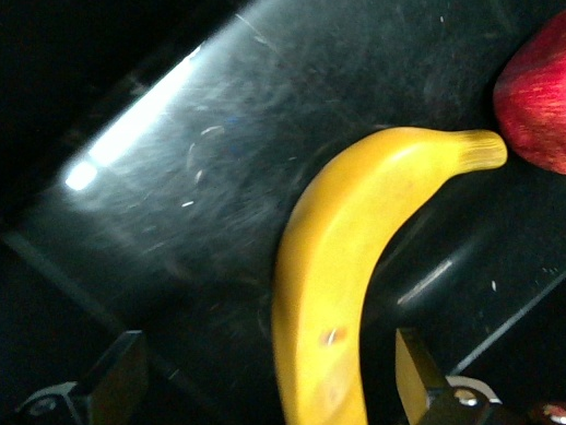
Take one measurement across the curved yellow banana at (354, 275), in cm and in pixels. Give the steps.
True size ≈ 13.1 cm
Edges: (285, 414), (427, 130)
Size in the image = √((427 - 285)² + (414 - 130)²) = 318 px
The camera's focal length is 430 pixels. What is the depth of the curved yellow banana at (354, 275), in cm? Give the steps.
Depth = focal length · true size / size in the image = 430 · 13.1 / 318 = 17.7 cm
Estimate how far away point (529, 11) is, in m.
0.20
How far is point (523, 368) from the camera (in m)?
0.20
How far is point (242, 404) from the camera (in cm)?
21.1
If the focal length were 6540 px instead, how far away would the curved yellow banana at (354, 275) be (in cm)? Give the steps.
Depth = focal length · true size / size in the image = 6540 · 13.1 / 318 = 269.4 cm
